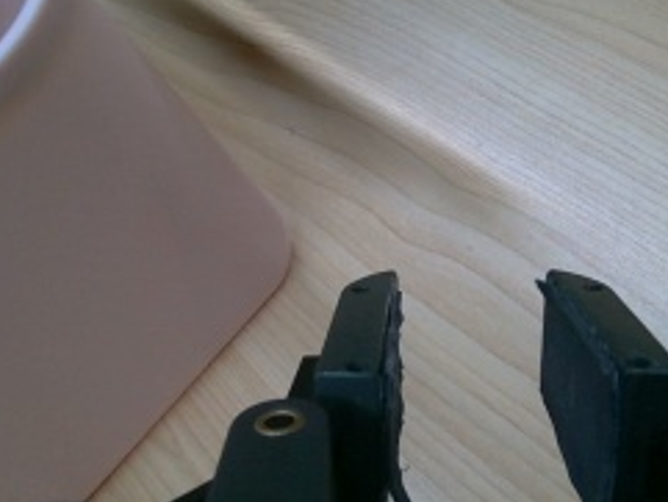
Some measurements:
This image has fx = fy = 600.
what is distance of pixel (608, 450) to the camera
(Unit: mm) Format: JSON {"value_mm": 70}
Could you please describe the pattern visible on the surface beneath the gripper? Wavy wood grain
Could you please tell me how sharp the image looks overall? The image looks rather soft and slightly blurry, with limited fine detail.
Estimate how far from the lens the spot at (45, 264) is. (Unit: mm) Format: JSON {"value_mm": 147}
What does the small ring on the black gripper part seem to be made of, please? Brass-coloured metal
